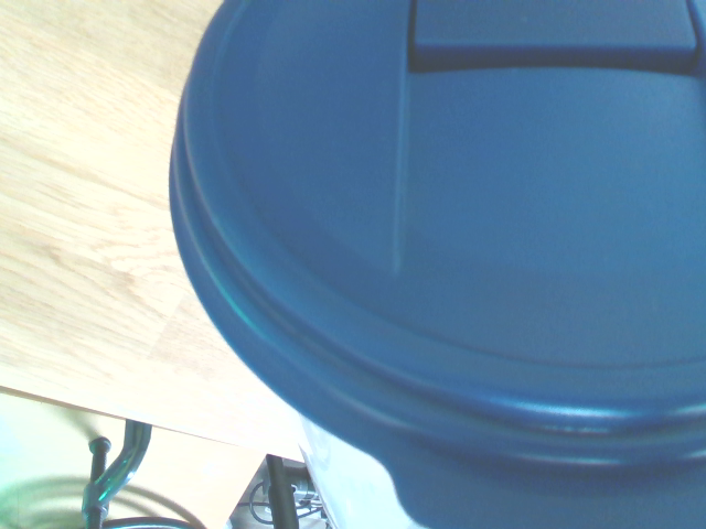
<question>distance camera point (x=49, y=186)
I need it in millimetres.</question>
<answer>about 339mm</answer>
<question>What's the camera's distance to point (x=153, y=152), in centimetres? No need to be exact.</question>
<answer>about 34cm</answer>
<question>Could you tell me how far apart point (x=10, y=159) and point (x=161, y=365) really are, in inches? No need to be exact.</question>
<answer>about 6in</answer>
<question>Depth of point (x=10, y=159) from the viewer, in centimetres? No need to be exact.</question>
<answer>about 33cm</answer>
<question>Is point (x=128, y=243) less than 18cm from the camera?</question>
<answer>no</answer>
